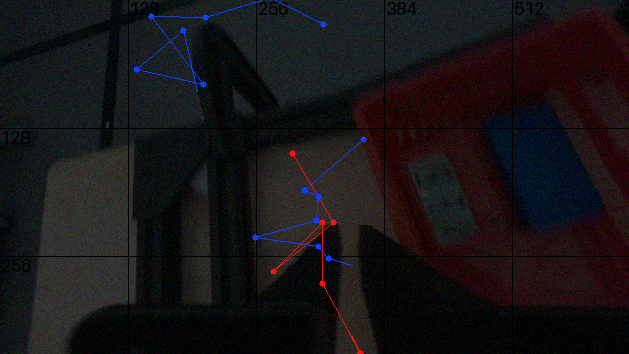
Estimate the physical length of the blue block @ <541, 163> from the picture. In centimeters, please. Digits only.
6.2
